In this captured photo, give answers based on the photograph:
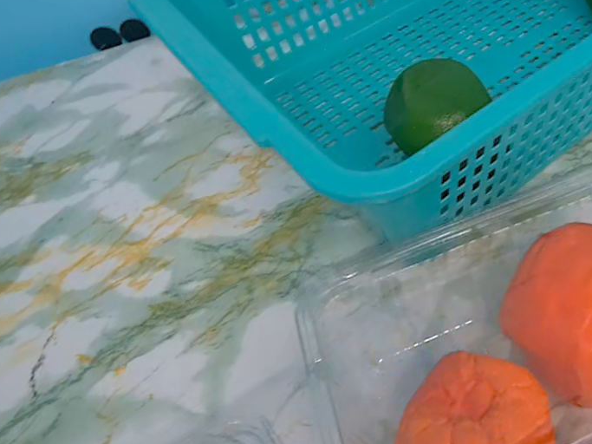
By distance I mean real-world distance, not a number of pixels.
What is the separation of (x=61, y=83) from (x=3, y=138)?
0.056m

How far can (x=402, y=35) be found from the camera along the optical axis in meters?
0.460

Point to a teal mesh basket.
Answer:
[465, 190]

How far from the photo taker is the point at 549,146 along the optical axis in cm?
31.8

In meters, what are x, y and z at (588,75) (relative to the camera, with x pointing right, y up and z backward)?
(0.154, 0.075, -0.284)

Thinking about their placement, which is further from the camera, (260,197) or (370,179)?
(260,197)

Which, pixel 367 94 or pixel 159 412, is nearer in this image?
pixel 159 412

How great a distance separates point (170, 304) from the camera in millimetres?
366

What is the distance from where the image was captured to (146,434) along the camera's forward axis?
322 millimetres

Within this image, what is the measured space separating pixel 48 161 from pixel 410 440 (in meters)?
0.329

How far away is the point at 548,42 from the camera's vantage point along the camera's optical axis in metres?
0.413

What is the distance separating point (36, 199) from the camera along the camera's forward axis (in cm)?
45.0

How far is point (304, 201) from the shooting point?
38.5cm

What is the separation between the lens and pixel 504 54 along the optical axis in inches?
16.39

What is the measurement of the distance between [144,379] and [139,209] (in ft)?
0.374

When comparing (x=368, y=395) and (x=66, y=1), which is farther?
(x=66, y=1)

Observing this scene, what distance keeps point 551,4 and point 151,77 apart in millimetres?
313

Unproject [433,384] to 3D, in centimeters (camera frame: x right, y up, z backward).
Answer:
(5.8, -6.4, -24.2)
